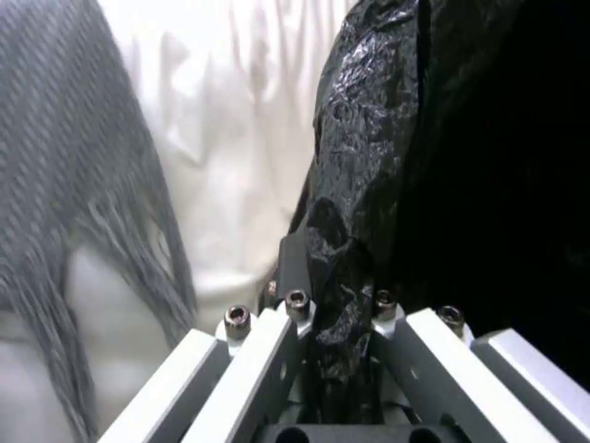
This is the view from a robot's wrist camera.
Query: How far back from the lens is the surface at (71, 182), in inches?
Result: 7.7
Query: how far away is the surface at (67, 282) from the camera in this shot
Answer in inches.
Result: 7.5
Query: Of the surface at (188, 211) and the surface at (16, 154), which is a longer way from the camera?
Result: surface at (188, 211)
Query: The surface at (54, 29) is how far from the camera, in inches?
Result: 7.8
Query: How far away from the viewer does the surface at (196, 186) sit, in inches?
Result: 9.8
